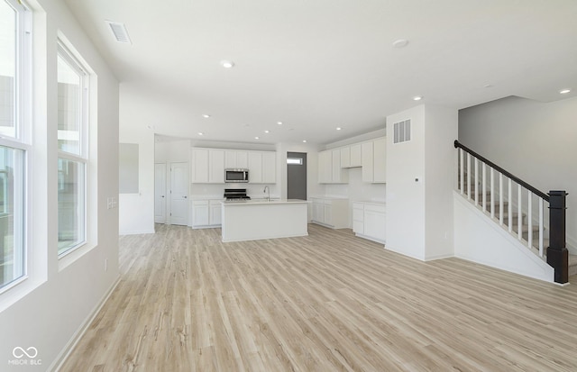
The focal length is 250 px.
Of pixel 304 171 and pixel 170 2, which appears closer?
pixel 170 2

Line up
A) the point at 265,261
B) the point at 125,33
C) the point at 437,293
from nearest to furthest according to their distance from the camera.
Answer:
the point at 125,33, the point at 437,293, the point at 265,261

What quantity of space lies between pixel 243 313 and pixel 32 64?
2.61m

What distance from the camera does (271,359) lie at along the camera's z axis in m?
1.86

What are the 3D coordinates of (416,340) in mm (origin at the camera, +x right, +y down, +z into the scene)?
(1089, 1307, 2102)

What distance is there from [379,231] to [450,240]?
1431mm

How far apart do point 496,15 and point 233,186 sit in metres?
7.25

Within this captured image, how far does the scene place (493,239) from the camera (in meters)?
4.05

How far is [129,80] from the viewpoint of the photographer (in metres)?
3.40

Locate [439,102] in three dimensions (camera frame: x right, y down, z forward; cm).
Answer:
(259, -144, 425)

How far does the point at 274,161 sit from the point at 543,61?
658 cm

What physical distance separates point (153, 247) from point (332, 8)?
212 inches

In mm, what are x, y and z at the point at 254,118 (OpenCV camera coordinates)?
(-730, -1460, 5355)

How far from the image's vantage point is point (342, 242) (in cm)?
576

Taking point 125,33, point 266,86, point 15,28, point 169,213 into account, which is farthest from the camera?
point 169,213

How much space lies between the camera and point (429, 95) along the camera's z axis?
3.94 meters

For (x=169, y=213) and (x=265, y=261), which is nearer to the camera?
(x=265, y=261)

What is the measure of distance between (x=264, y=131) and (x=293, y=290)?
4538 mm

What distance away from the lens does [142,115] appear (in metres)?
5.17

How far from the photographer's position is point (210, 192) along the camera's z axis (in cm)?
809

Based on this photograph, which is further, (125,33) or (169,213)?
(169,213)

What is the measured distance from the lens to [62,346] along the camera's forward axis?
186cm

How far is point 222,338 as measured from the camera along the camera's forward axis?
212 centimetres
